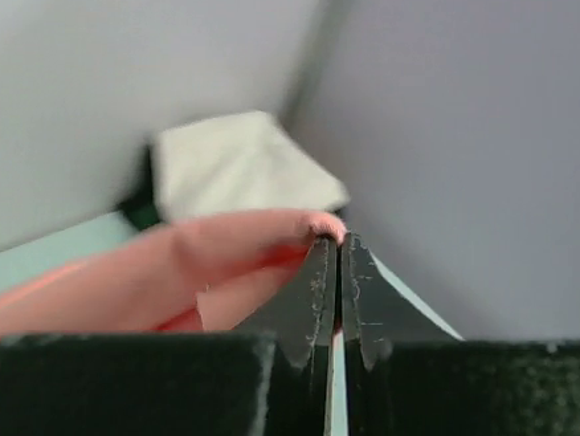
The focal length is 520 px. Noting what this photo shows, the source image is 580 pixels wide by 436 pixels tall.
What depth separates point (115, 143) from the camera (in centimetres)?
73.0

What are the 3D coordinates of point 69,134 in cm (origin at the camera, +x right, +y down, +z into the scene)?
(-27.1, -10.4, 66.3)

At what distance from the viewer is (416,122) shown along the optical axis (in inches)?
32.15

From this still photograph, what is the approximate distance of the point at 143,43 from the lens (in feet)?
2.109

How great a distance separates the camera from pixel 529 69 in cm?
66.8

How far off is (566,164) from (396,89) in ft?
0.942

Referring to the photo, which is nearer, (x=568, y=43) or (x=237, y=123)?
(x=568, y=43)

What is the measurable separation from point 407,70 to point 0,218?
1.974ft

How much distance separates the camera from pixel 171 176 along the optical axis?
0.754 metres

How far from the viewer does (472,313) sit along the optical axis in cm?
87.2

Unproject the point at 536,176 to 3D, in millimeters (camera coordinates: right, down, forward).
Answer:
(358, -59, 714)

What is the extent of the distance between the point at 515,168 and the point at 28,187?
0.661 meters

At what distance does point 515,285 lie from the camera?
2.613ft

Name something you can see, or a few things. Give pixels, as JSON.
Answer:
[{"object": "pink cloth", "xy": [168, 278]}]

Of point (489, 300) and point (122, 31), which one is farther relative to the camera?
point (489, 300)

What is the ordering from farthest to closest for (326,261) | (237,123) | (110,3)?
(237,123), (110,3), (326,261)

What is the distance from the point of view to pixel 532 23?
2.112ft

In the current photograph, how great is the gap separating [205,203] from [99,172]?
157 mm
